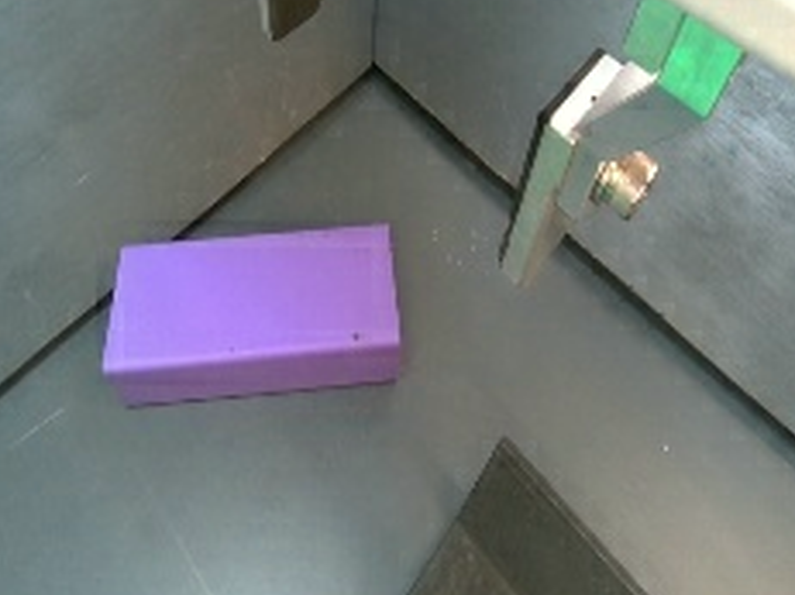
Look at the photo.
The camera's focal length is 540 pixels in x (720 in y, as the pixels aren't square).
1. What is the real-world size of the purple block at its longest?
0.146 metres
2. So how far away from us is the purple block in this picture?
0.282 metres
